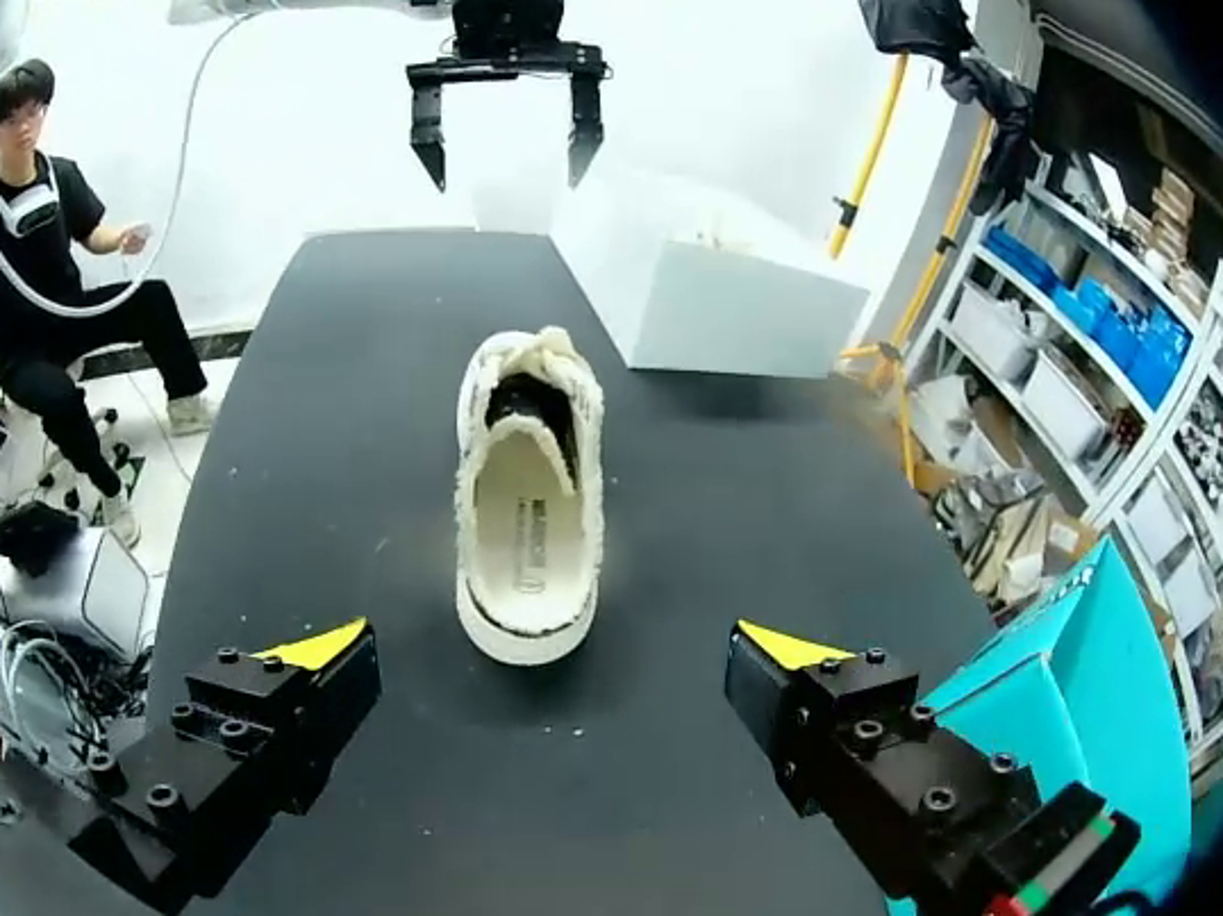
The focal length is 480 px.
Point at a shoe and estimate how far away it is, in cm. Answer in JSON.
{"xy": [533, 401], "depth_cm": 29.2}
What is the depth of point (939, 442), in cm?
178.3
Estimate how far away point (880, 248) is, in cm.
153.1
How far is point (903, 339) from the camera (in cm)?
162.2
